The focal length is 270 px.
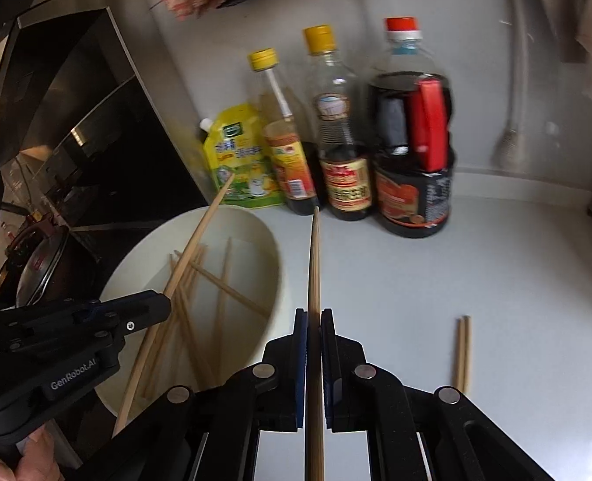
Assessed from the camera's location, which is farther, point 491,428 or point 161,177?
point 161,177

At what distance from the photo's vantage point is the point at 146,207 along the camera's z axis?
0.515 meters

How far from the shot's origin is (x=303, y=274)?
0.339 meters

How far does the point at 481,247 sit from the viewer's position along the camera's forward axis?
0.284 m

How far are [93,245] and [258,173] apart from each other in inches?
22.84

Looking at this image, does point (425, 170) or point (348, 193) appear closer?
point (425, 170)

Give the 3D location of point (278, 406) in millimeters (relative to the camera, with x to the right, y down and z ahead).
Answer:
(-5, 46, 65)

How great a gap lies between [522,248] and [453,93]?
0.725 feet

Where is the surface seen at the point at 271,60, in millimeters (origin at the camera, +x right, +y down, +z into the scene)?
(-31, -208, 260)

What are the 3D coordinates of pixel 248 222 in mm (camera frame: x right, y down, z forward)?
(-60, -23, 337)

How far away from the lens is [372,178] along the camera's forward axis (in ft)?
1.090

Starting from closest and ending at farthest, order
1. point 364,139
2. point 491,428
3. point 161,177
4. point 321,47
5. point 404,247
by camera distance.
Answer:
point 491,428
point 321,47
point 364,139
point 404,247
point 161,177

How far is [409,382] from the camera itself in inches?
8.35

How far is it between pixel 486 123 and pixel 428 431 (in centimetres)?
37.4

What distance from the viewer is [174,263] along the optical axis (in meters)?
0.389

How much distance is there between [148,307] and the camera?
149 mm

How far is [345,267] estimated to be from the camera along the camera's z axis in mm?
327

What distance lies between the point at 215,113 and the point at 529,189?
0.514 meters

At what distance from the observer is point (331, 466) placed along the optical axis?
0.580 feet

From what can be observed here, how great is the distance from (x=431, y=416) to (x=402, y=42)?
10.95 inches

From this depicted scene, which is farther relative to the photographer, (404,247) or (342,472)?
(404,247)

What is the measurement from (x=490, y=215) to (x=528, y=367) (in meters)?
0.220

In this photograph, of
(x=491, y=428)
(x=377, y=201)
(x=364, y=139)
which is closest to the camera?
(x=491, y=428)
